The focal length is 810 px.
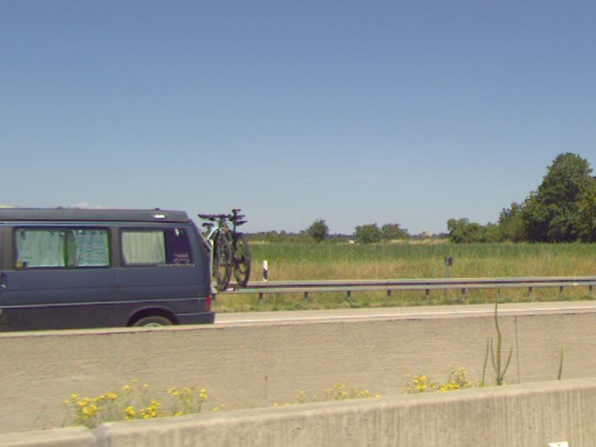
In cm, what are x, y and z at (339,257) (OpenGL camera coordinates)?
(66, -51, -1263)

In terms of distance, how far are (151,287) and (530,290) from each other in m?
20.7

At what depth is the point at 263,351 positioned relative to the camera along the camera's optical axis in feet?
16.8

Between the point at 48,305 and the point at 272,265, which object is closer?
the point at 48,305

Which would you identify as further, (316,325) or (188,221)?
(188,221)

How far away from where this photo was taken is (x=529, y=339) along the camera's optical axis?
5868mm

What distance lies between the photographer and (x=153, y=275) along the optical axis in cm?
731

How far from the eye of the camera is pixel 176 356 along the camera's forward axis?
494 centimetres

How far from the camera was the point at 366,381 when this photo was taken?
17.5ft

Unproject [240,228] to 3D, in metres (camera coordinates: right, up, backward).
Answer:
(-0.51, -0.05, -7.69)

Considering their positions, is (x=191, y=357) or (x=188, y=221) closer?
(x=191, y=357)

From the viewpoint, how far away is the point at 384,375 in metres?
5.42

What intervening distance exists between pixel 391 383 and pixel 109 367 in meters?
1.82

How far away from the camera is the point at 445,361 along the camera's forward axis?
5.59m

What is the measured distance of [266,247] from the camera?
7.71m

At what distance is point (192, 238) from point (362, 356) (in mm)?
2621

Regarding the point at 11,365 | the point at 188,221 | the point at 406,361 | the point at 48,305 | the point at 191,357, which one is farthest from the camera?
the point at 188,221

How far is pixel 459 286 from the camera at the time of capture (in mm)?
29283

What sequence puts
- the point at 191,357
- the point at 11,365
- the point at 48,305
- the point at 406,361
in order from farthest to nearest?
the point at 48,305
the point at 406,361
the point at 191,357
the point at 11,365

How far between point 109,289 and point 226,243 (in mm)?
1098

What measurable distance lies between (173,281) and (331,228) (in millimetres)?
5237

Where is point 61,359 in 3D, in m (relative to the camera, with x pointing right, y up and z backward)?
(-1.27, -0.72, -4.71)

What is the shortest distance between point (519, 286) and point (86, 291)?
21.5m
